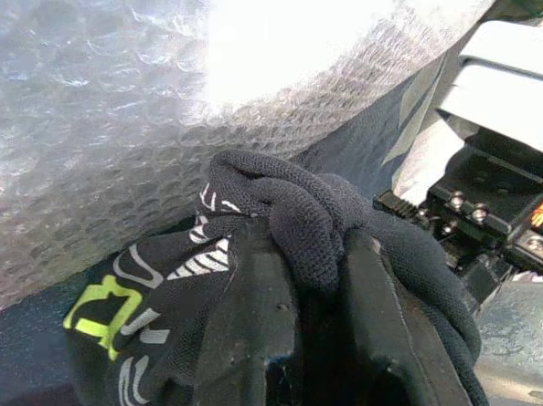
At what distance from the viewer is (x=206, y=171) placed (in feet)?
0.412

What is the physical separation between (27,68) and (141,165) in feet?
0.133

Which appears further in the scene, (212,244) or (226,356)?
(212,244)

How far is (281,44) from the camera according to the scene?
0.318ft

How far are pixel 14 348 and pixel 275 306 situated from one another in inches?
5.48

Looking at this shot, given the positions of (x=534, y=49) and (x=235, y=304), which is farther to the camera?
(x=534, y=49)

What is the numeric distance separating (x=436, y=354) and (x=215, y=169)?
0.071 m

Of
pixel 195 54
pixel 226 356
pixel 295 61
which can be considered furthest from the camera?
pixel 295 61

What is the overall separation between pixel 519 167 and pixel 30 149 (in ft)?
0.478

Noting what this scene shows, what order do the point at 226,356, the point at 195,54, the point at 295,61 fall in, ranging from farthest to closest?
the point at 295,61 → the point at 195,54 → the point at 226,356

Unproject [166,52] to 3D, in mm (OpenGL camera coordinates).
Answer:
(-21, 31, -76)

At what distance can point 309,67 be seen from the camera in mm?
116

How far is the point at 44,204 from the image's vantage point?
0.294 feet

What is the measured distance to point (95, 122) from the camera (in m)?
0.079

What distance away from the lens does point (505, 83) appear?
10.0 cm

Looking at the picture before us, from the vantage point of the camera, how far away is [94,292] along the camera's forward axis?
138 mm

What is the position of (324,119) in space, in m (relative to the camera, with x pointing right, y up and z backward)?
(0.022, 0.034, -0.154)

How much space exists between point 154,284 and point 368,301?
8.5cm

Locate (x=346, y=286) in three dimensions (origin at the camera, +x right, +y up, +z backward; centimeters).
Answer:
(1.4, -1.5, -6.8)

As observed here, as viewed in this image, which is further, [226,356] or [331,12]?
[331,12]

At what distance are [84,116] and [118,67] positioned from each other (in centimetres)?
1.3

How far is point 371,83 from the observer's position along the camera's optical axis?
14.2 cm

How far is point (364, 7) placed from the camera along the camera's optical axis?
0.108m
